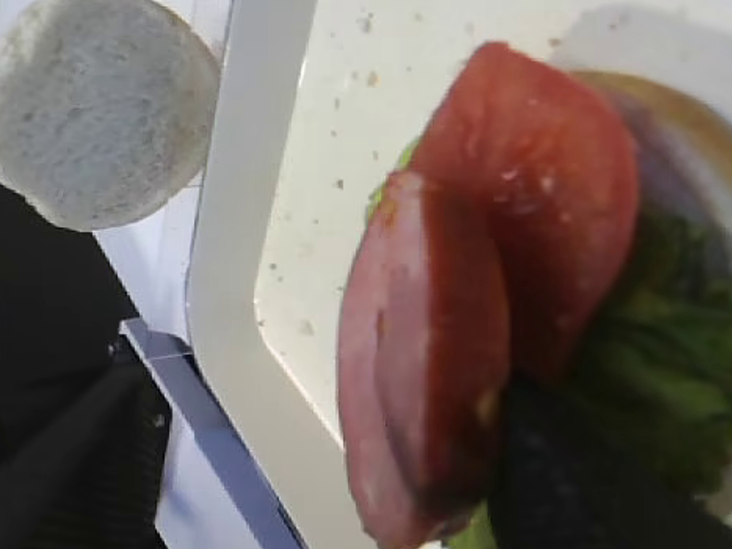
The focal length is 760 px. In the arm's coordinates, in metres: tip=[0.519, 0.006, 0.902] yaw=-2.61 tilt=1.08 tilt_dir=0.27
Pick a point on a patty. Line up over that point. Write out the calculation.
Patty: pixel (420, 350)
Spot straight below the gripper: (366, 416)
Gap right in the picture ~ 0.014 m
Gap up in the picture ~ 0.015 m
Picture right, in the arm's axes = (cos(yaw), sin(yaw)) = (cos(-2.61), sin(-2.61)) = (-0.862, -0.507)
Picture up, in the arm's axes = (-sin(yaw), cos(yaw)) = (0.507, -0.862)
Move = gap right * picture right + gap up * picture up = 0.014 * (-0.862, -0.507) + 0.015 * (0.507, -0.862) = (-0.004, -0.020) m
Target = tip + move = (0.519, 0.006) + (-0.004, -0.020) = (0.515, -0.014) m
Length of the move = sqrt((-0.004)**2 + (-0.020)**2) = 0.02040 m
Lined up already (within 0.02 m)? 0.02040 >= 0.02, so no
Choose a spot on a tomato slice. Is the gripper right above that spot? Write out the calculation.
Tomato slice: pixel (554, 176)
Spot straight below the gripper: (366, 416)
Gap right in the picture ~ 0.007 m
Gap up in the picture ~ 0.038 m
Picture right, in the arm's axes = (cos(yaw), sin(yaw)) = (cos(-2.61), sin(-2.61)) = (-0.862, -0.507)
Picture up, in the arm's axes = (-sin(yaw), cos(yaw)) = (0.507, -0.862)
Move = gap right * picture right + gap up * picture up = 0.007 * (-0.862, -0.507) + 0.038 * (0.507, -0.862) = (0.013, -0.036) m
Target = tip + move = (0.519, 0.006) + (0.013, -0.036) = (0.532, -0.030) m
Length of the move = sqrt(0.013**2 + (-0.036)**2) = 0.038 m
Lined up (within 0.02 m)? 0.038 >= 0.02, so no
